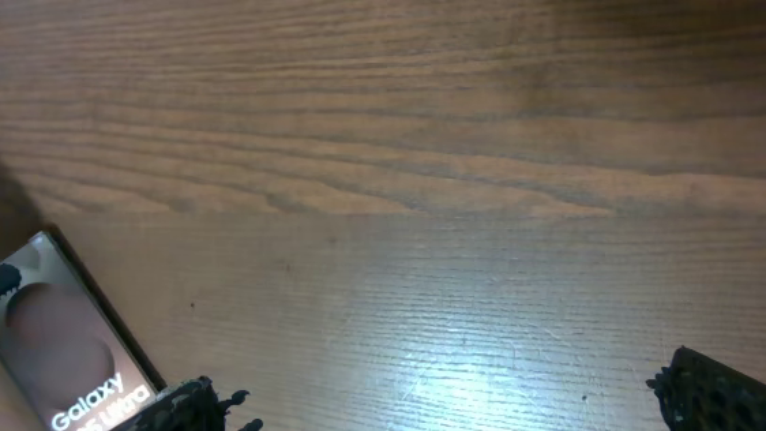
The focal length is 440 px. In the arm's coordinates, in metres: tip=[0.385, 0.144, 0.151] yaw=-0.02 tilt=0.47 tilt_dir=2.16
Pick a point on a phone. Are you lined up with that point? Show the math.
Phone: pixel (78, 366)
Spot straight below the gripper: (507, 294)
Gap right in the picture ≈ -0.329 m
Gap up in the picture ≈ -0.074 m
Picture right, in the arm's axes = (cos(yaw), sin(yaw)) = (cos(-0.02), sin(-0.02)) = (1.000, -0.020)
Picture up, in the arm's axes = (-sin(yaw), cos(yaw)) = (0.020, 1.000)
Move = gap right × picture right + gap up × picture up = -0.329 × (1.000, -0.020) + (-0.074) × (0.020, 1.000) = (-0.330, -0.067) m
New position = tip + move = (0.385, 0.144) + (-0.330, -0.067) = (0.055, 0.077) m
Length of the move = √((-0.330)² + (-0.067)²) = 0.337 m
Lined up (within 0.02 m)? 0.337 ≥ 0.02, so no
